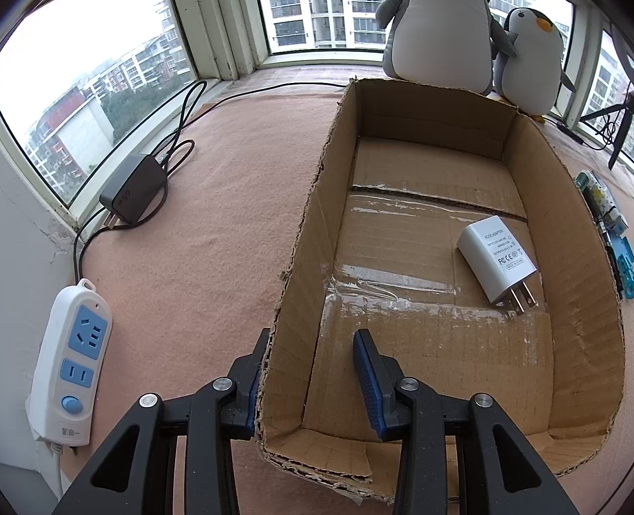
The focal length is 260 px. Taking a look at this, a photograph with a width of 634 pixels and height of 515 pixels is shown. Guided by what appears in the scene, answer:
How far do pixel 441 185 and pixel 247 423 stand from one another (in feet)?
0.662

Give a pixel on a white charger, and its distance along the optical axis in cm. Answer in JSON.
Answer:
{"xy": [497, 258], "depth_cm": 12.2}

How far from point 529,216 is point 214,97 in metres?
0.482

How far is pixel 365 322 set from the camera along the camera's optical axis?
0.134 m

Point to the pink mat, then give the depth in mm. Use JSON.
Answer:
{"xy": [215, 201], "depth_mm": 207}

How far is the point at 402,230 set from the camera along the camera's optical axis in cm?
16.5

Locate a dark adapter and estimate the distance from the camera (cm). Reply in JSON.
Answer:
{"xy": [134, 194], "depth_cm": 19.8}

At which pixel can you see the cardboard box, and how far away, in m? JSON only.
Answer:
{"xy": [302, 242], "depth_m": 0.098}

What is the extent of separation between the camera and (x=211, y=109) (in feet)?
1.081

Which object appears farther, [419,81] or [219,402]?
[419,81]

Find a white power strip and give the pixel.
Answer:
(69, 358)

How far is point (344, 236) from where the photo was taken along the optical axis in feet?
0.547

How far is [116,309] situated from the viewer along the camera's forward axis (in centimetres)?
16.0

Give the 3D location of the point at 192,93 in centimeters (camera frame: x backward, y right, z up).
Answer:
(-35.4, -22.5, 30.1)

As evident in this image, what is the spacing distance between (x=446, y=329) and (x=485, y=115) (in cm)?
19.6

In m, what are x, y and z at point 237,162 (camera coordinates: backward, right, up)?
(-0.233, -0.079, 0.095)

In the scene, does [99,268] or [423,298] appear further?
[99,268]

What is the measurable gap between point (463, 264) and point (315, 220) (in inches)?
4.04

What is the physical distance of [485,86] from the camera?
26.6 cm

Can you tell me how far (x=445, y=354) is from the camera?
118mm

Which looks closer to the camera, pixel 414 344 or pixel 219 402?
pixel 219 402

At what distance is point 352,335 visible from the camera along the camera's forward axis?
0.131 metres
